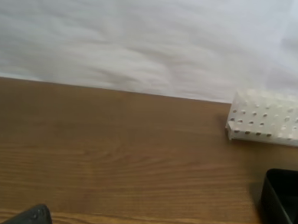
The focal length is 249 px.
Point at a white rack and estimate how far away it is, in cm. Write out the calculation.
Location: (272, 121)
Edges: (271, 143), (276, 92)
Size in the image = sqrt((276 - 271)**2 + (143 - 92)**2) = 51 px
Real size ~ 10.2 cm
Distance from the camera = focal length * real size / size in the image = 249 * 10.2 / 51 = 49.8 cm
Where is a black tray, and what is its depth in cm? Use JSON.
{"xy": [276, 207], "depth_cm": 30.6}
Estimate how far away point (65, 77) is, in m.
0.61
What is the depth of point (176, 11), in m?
0.54
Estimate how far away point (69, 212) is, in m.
0.30
